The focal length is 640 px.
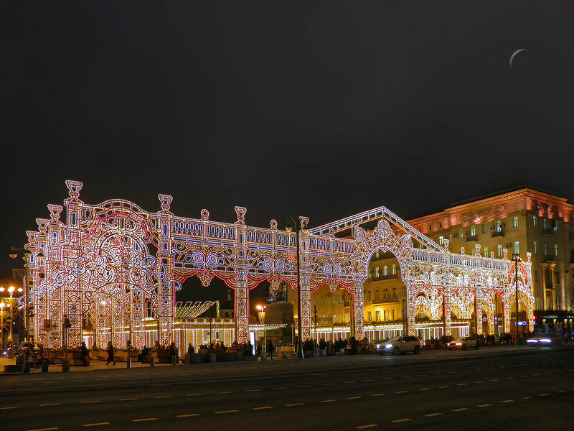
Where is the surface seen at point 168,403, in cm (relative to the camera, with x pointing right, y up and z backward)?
(-300, -473, -1625)

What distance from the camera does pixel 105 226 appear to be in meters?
38.8

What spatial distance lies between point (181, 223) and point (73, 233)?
6933 mm

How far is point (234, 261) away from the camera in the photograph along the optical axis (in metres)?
43.9

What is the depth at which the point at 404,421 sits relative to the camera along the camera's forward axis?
42.4 feet

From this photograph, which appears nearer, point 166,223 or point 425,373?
point 425,373

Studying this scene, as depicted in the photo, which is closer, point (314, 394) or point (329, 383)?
point (314, 394)

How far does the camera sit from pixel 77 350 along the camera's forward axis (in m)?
38.1

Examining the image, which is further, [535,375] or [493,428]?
[535,375]

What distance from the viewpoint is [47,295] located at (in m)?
37.2

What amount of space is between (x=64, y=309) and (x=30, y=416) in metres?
24.6

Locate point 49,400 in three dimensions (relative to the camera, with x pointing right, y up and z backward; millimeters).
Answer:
(-6376, -4952, -17266)

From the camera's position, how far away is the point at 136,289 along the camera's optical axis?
130 ft

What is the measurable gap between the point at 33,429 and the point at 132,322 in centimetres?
2836

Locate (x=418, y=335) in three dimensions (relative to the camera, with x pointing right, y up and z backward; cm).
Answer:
(1273, -1155, -6228)

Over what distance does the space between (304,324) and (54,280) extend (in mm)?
18699

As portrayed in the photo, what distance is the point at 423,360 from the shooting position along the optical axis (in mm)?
36625

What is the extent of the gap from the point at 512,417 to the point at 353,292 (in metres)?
38.9

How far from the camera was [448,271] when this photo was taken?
6084cm

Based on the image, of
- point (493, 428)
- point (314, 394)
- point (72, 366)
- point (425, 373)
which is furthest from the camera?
point (72, 366)

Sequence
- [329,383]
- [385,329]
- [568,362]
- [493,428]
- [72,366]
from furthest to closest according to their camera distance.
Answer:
[385,329] > [72,366] > [568,362] > [329,383] > [493,428]

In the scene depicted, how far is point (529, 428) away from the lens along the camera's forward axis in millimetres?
12016

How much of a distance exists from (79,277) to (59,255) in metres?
1.72
